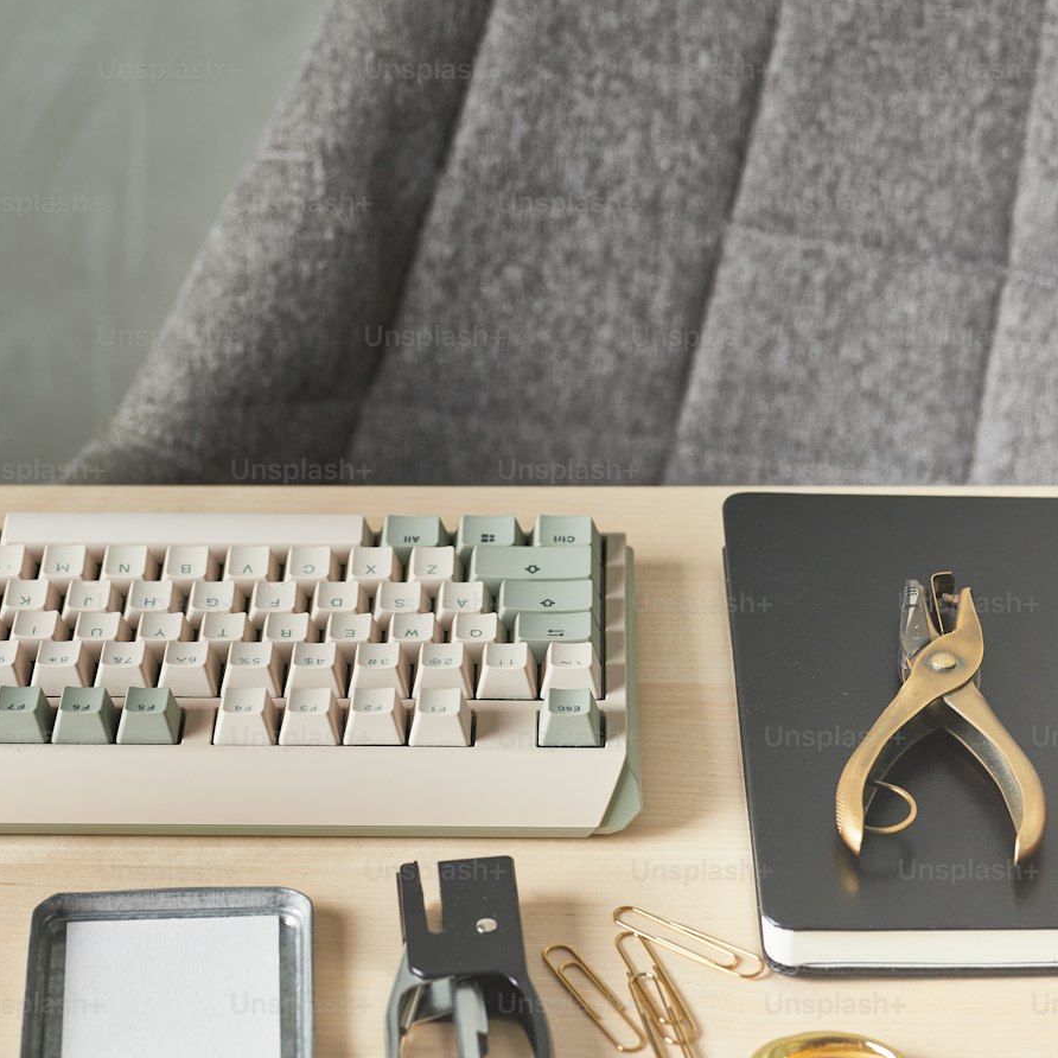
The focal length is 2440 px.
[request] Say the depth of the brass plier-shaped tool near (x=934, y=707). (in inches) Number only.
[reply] 28.7
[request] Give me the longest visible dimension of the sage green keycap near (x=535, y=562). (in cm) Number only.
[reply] 4.0
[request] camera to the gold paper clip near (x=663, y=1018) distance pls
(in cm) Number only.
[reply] 66.5
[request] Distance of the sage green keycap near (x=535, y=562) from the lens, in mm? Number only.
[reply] 762
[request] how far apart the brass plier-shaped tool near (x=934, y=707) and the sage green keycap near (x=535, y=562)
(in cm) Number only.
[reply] 12.9
